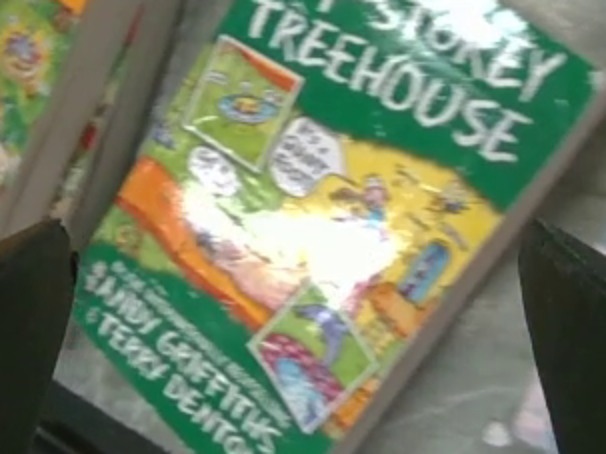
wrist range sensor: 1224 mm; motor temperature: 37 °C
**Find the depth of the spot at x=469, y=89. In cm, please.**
24.2 centimeters

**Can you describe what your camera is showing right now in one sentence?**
A glossy, colourful Treehouse book with a green and yellow cartoon cover lies at an angle on a grey surface, with part of another colourful book to its left and dark gripper fingers at both sides of the view.

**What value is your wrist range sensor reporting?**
1224 mm

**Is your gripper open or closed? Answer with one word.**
Open

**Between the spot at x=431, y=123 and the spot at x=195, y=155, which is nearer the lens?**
the spot at x=431, y=123

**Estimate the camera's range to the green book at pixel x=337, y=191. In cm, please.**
26.8 centimeters

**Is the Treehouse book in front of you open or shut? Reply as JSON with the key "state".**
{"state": "shut"}

